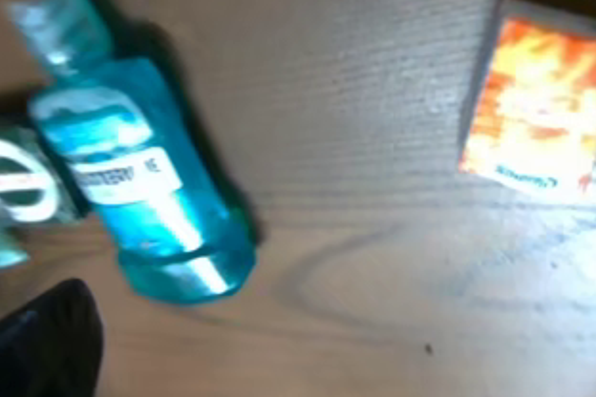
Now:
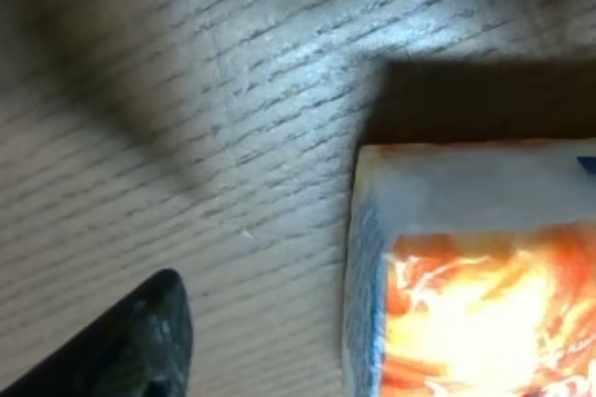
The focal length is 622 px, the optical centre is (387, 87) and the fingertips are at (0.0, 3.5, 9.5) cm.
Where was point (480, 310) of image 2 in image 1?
[531, 54]
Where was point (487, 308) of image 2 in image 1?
[533, 55]
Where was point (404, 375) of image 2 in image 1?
[494, 80]
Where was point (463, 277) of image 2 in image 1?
[527, 37]
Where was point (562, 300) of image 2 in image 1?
[566, 64]
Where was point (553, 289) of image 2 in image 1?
[563, 57]
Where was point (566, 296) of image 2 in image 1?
[568, 63]
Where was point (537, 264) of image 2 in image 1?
[558, 42]
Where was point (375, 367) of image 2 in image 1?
[486, 77]
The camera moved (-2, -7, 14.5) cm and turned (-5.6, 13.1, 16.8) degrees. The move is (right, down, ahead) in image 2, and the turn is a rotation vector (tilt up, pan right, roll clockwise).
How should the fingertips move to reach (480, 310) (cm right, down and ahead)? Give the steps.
Same point in image 1: (531, 54)
Lens distortion: small
Without the rotation = (531, 54) rotated by (5.6, -13.1, -16.8) degrees = (365, -25)
Parallax in y = -25 - 310 = -335 px
Pixels from centre = -25 - 87 = -112 px
Depth = (focal length * move down - pixels from centre * move ahead) / parallax = (622 * (-7) - (-112) * 14.5) / (-335) = (-4354 - (-1624)) / (-335) = -2730 / (-335) = 8.1 cm
Right of the camera = (x - centre x) * depth / focal length = (480 - 387) * 8.1 / 622 = 1.2 cm
Down from the camera = (y - centre y) * depth / focal length = (310 - 87) * 8.1 / 622 = 2.9 cm
From the fingertips = (right, down, depth) - fingertips = (1.2, 2.9, 8.1) - (0.0, 3.5, 9.5) = (1.2, -0.6, -1.4) cm
Would closing now pinch that exact spot? maybe
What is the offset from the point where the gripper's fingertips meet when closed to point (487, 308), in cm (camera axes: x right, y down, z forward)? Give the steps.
Same point in image 1: (533, 55)
Lens distortion: small
Without the rotation = (533, 55) rotated by (5.6, -13.1, -16.8) degrees = (367, -24)
Parallax in y = -24 - 308 = -332 px
Pixels from centre = -24 - 87 = -111 px
Depth = (focal length * move down - pixels from centre * move ahead) / parallax = (622 * (-7) - (-111) * 14.5) / (-332) = (-4354 - (-1609.5)) / (-332) = -2744.5 / (-332) = 8.3 cm
Right of the camera = (x - centre x) * depth / focal length = (487 - 387) * 8.3 / 622 = 1.3 cm
Down from the camera = (y - centre y) * depth / focal length = (308 - 87) * 8.3 / 622 = 2.9 cm
From the fingertips = (right, down, depth) - fingertips = (1.3, 2.9, 8.3) - (0.0, 3.5, 9.5) = (1.3, -0.6, -1.2) cm
Would closing now pinch that exact spot? yes
